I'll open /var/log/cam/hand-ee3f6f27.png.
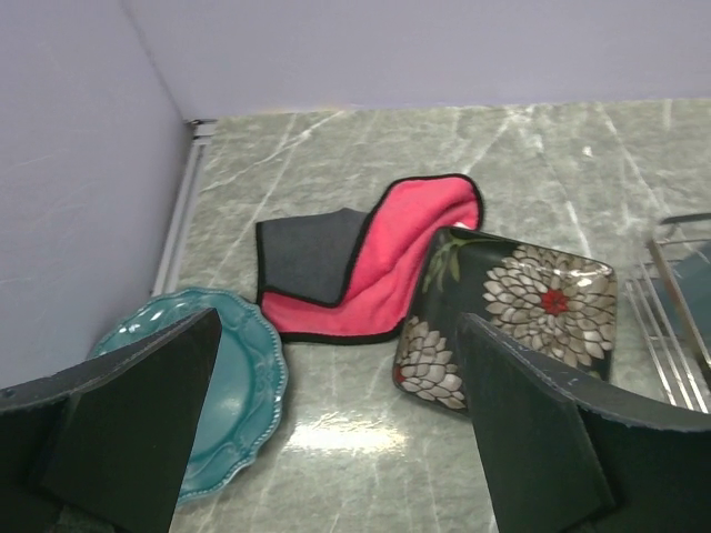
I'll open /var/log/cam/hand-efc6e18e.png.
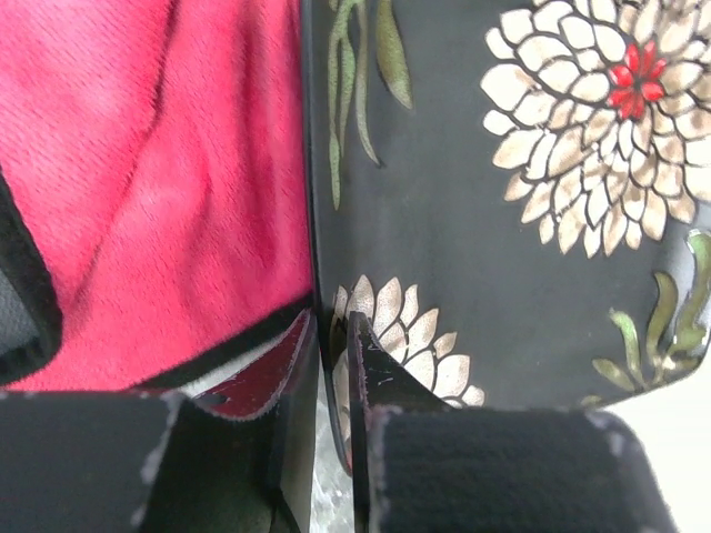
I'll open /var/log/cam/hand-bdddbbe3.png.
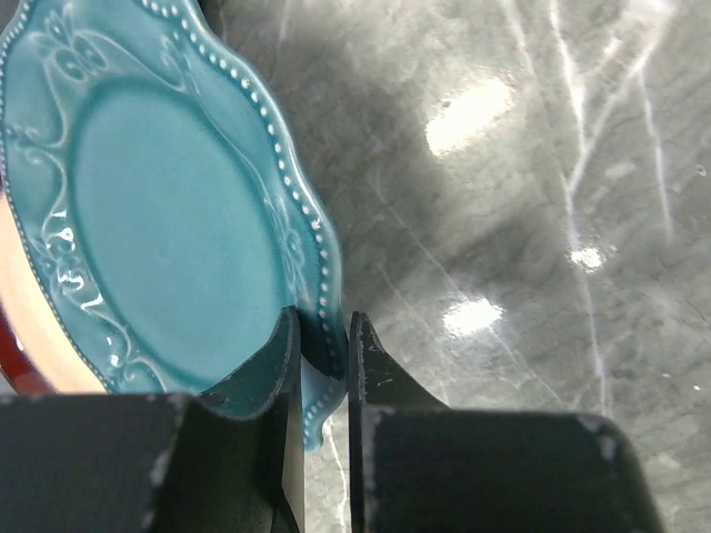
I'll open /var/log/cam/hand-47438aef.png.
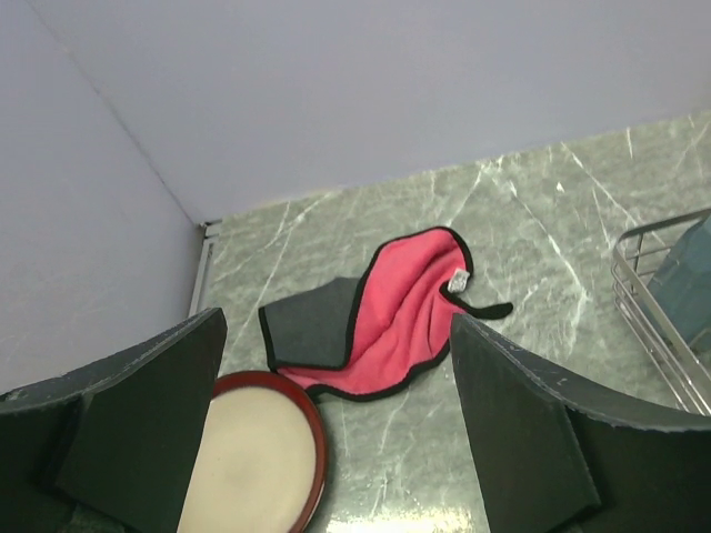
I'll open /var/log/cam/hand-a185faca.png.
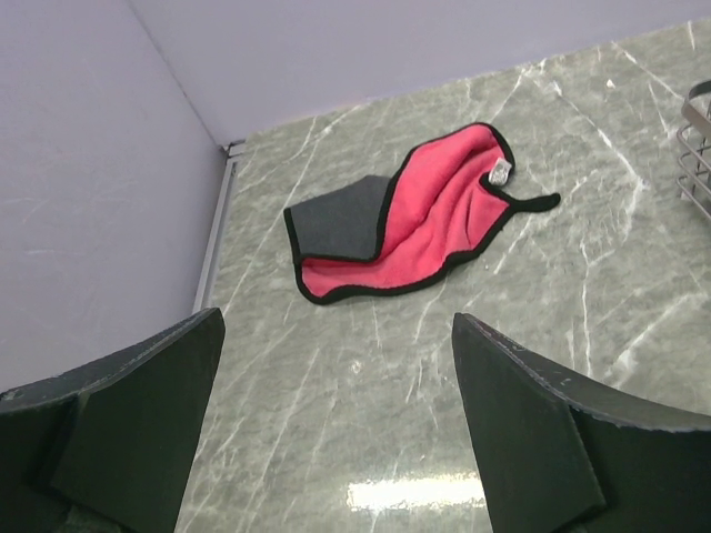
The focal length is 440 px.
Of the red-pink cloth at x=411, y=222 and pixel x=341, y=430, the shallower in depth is pixel x=341, y=430.
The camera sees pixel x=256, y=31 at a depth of 0.571 m.
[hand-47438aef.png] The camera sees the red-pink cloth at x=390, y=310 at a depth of 0.509 m.
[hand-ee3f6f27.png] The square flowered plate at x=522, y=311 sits 0.447 m from the camera.
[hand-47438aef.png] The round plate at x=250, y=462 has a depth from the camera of 0.453 m.
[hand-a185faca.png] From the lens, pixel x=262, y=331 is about 0.454 m away.
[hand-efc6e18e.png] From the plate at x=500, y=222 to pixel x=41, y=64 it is 0.148 m.
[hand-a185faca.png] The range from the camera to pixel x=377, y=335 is 0.416 m.
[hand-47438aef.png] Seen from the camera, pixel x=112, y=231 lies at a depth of 0.523 m.
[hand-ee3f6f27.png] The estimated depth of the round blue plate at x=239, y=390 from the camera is 0.421 m.
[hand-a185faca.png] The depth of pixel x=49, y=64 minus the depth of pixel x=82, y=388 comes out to 0.316 m.
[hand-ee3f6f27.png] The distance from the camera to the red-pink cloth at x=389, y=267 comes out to 0.480 m.
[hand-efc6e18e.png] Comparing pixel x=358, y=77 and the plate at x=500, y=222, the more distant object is the plate at x=500, y=222.
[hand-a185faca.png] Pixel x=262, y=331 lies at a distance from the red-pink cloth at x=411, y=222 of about 0.195 m.
